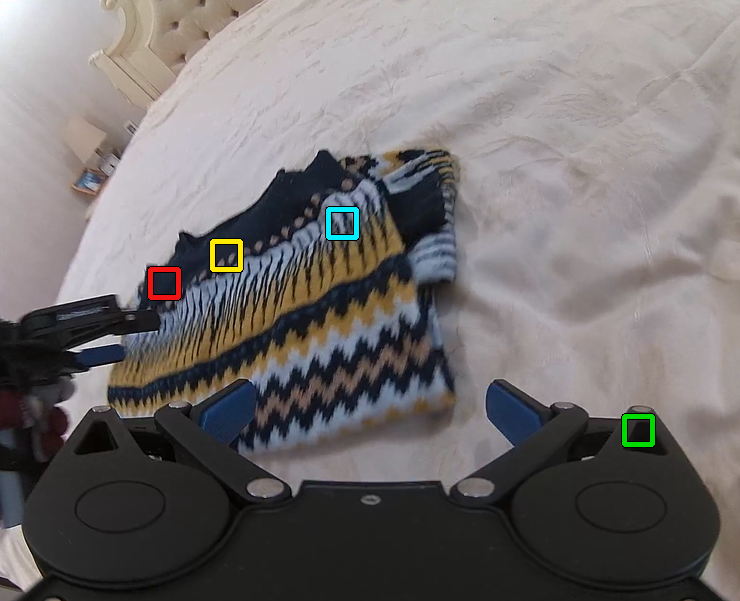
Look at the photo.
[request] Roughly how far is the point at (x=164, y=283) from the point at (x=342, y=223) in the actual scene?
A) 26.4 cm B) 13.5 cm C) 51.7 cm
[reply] A)
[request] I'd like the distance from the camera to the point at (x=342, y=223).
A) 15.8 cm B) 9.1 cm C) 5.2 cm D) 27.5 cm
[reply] D)
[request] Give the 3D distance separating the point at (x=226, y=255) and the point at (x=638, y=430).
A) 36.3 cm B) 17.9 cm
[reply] A)
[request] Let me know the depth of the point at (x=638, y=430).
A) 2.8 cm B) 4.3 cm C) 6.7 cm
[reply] C)
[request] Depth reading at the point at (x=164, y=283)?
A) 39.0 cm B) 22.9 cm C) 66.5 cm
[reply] A)
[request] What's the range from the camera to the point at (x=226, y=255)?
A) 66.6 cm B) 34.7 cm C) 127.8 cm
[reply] B)
